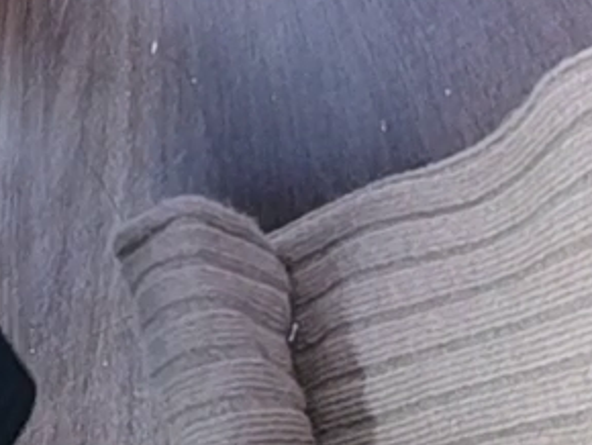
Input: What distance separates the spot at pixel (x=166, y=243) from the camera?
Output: 0.101m
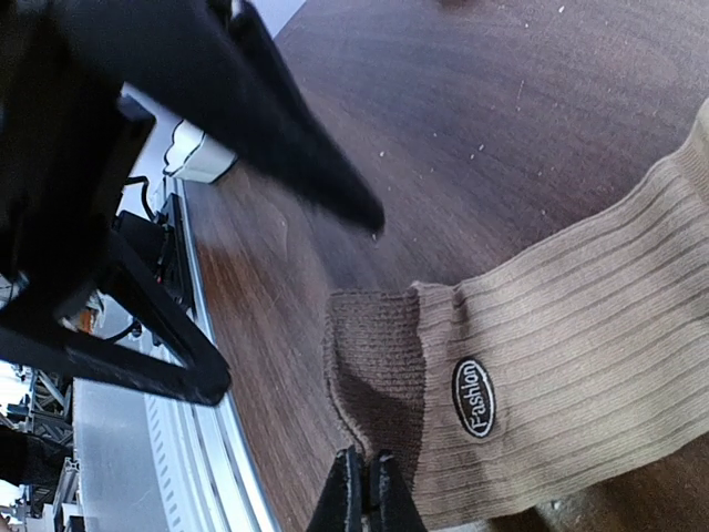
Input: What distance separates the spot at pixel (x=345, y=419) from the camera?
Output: 0.097m
